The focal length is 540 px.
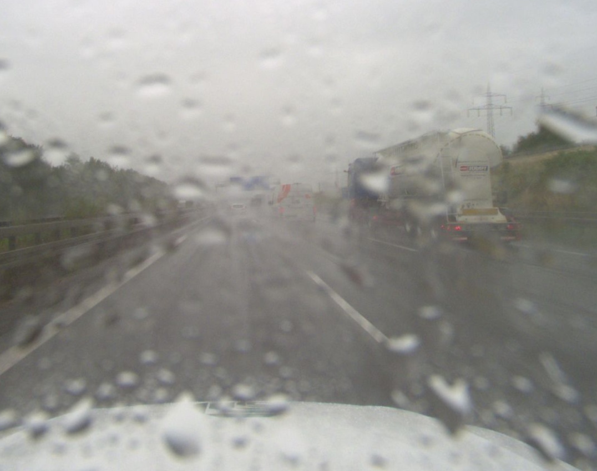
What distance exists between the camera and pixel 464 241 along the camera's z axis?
16811 mm

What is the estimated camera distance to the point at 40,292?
9343 mm

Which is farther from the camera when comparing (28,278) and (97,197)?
(97,197)

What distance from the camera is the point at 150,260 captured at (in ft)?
46.9

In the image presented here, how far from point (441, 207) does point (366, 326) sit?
11.5 m

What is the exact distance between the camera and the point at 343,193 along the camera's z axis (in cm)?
6570

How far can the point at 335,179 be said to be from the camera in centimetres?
6590

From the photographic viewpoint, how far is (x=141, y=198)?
24.4 meters

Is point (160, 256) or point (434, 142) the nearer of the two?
point (160, 256)

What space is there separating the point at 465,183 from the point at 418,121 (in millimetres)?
2392

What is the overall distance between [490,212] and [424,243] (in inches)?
94.2

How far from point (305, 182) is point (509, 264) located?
43.0 feet

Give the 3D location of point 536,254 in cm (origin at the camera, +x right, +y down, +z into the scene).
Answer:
(672, 47, 1673)

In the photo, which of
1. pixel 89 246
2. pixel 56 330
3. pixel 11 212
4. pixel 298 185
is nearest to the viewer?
pixel 56 330

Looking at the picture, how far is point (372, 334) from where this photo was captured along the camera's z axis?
6425mm

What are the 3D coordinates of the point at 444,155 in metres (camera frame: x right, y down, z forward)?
(4.40, -2.51, 17.44)

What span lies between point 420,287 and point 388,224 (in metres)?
15.8

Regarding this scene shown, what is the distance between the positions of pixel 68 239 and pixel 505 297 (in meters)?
12.7

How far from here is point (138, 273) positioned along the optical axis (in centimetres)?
1155

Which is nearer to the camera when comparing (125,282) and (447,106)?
(125,282)

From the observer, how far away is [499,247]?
55.5 feet

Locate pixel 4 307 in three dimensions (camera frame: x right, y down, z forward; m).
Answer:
(-4.55, 1.09, 7.83)

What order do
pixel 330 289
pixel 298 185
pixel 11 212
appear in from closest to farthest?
pixel 330 289 → pixel 11 212 → pixel 298 185
